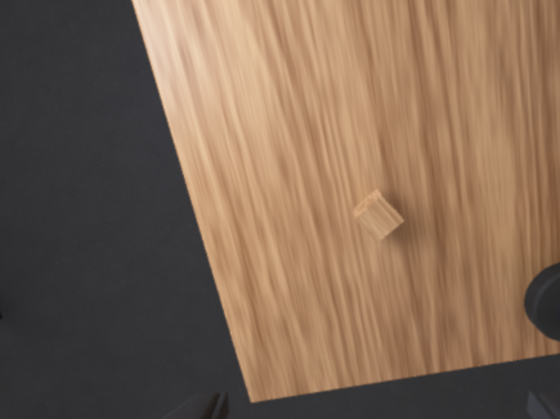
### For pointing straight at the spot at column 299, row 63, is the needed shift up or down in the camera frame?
up

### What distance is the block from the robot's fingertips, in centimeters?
26.7

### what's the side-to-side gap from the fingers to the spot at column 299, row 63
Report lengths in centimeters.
left 3.9

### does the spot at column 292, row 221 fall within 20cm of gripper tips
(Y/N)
N

